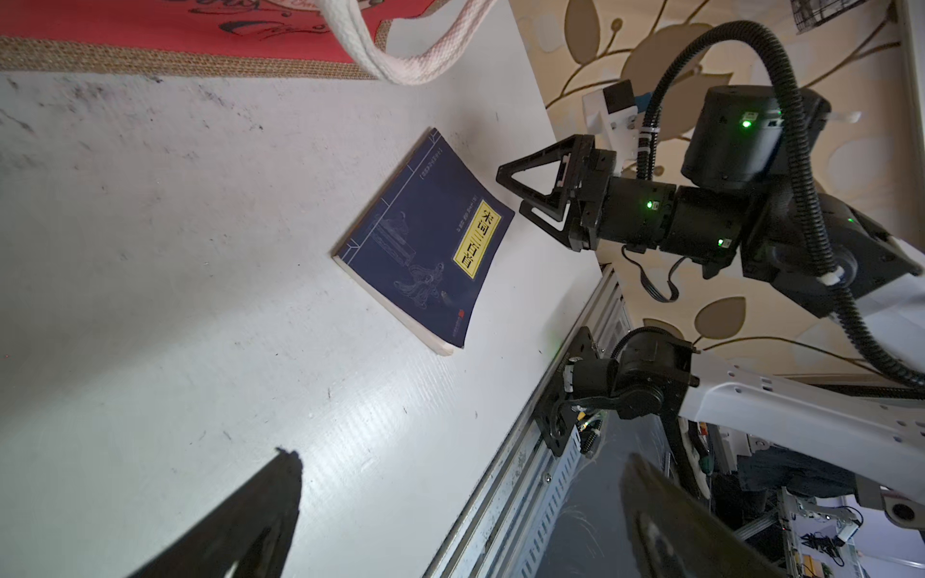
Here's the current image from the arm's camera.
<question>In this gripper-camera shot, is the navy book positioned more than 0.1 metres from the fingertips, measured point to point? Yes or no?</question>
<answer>yes</answer>
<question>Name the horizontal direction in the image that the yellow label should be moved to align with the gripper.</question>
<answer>left</answer>
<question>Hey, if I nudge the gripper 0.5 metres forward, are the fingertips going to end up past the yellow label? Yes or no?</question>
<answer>yes</answer>
